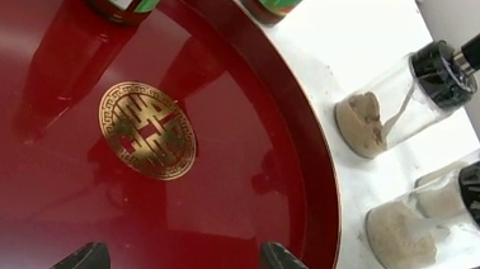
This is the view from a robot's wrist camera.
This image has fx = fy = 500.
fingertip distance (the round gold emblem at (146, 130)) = 17.4 cm
